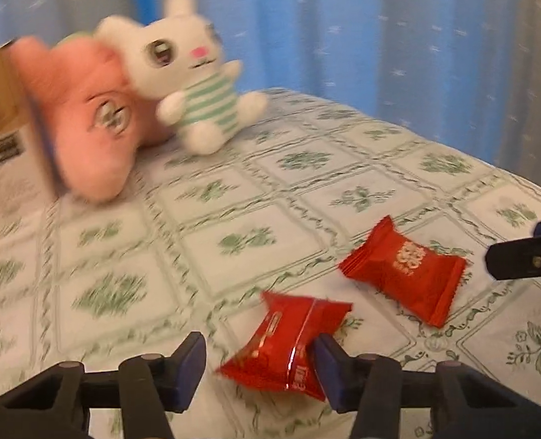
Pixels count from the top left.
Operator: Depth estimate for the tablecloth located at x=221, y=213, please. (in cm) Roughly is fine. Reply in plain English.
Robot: In camera coordinates, the tablecloth located at x=221, y=213 has a depth of 29 cm.
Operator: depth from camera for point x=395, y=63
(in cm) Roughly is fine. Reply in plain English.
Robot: Relative to the camera, point x=395, y=63 sits at a depth of 68 cm.
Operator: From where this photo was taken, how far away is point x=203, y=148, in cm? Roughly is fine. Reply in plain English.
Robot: From the lens, point x=203, y=148 is about 37 cm away.
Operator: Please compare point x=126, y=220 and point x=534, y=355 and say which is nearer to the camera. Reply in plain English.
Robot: Between point x=126, y=220 and point x=534, y=355, the one that comes first in depth is point x=534, y=355.
